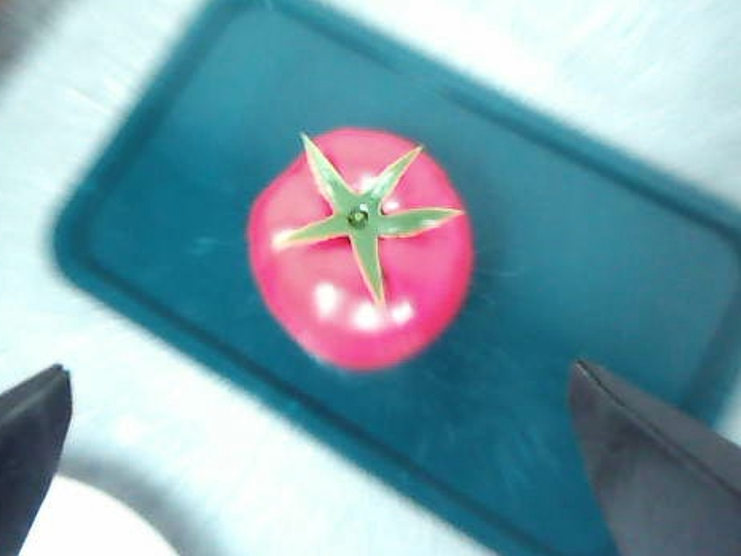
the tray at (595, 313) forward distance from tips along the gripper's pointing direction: 6 inches
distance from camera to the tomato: 9 inches
